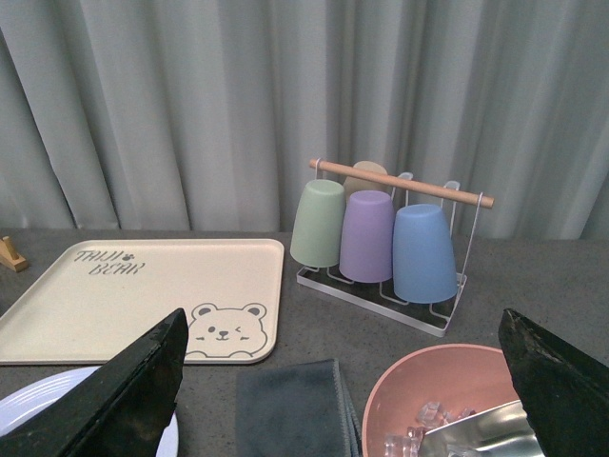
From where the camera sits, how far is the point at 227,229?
73.5cm

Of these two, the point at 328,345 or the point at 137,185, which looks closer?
the point at 328,345

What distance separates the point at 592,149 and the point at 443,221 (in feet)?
1.256

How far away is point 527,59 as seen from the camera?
1.907 feet

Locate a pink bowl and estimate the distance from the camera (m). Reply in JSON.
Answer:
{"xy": [447, 401], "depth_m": 0.363}

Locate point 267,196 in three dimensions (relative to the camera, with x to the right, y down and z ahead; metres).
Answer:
(-0.069, -0.069, 0.706)

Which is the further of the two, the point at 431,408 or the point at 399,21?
the point at 399,21

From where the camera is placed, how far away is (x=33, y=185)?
692 mm

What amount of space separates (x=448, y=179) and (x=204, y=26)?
46.7 cm

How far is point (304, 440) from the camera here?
364 mm

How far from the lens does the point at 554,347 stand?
0.082 metres

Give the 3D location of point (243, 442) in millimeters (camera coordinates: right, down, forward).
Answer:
(-60, 203, 366)

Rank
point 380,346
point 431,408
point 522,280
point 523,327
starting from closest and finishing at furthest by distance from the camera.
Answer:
point 523,327, point 431,408, point 380,346, point 522,280

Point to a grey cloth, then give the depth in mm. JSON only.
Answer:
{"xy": [290, 414], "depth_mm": 388}

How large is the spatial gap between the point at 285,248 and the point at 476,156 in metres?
0.381

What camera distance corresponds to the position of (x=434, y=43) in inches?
23.28

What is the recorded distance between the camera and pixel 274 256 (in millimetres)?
654

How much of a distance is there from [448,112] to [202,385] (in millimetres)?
547

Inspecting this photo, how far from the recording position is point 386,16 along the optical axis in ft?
1.826
